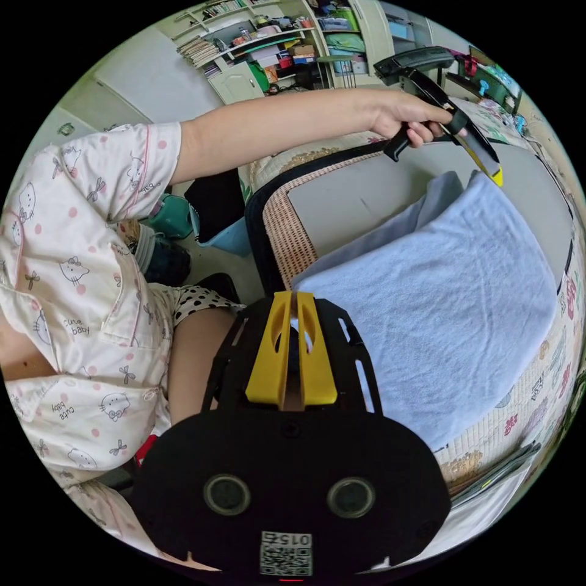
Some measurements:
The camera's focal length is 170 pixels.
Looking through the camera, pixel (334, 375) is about 6.7 cm away.
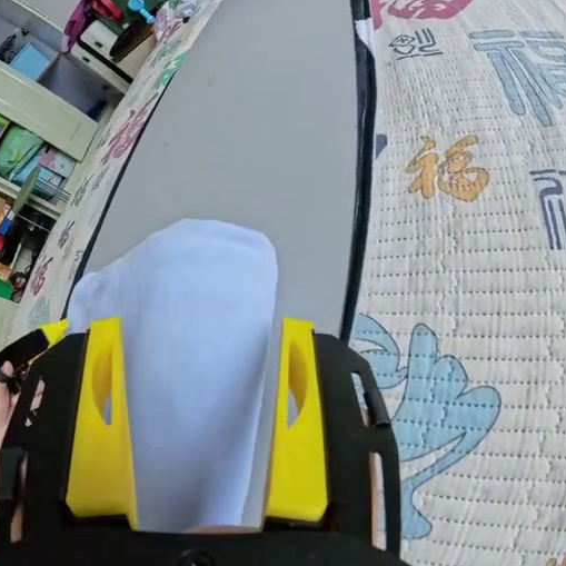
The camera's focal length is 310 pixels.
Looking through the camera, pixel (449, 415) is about 22.4 cm away.
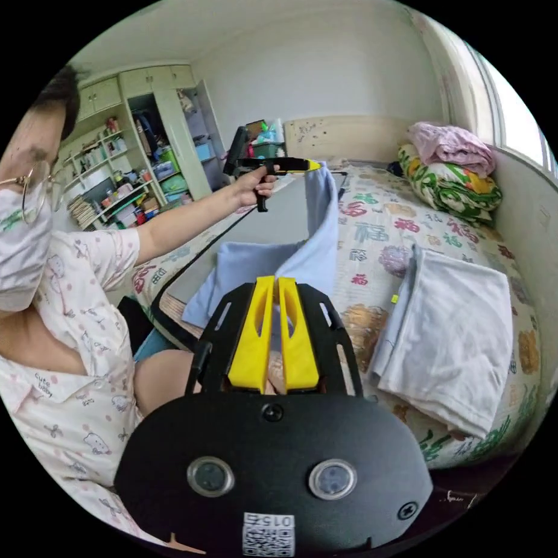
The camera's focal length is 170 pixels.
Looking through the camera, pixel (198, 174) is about 301.7 cm away.
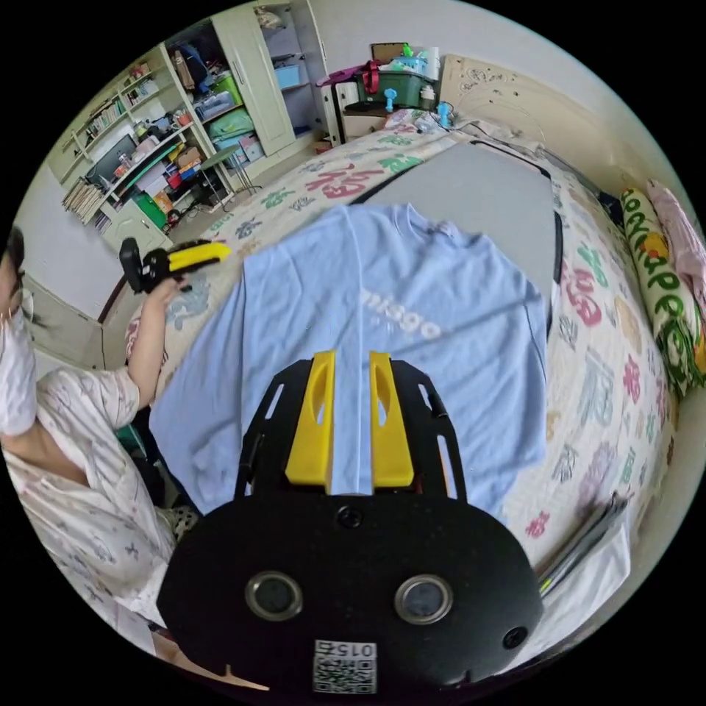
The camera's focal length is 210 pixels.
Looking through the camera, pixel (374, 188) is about 49.9 cm away.
